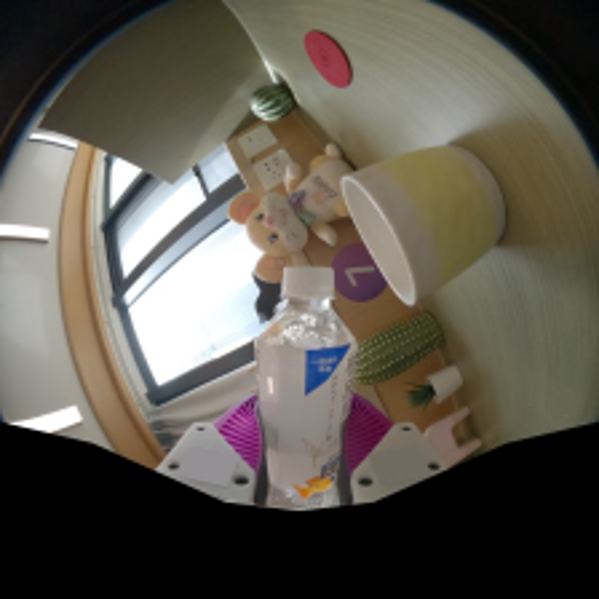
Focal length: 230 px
1. Along the viewing direction, how far away is point (143, 292)? In m, please.
1.419
2. Measure point (405, 175) to point (223, 316), straight line. In m, please.
1.243
3. Point (405, 175) — depth? In m, please.
0.099
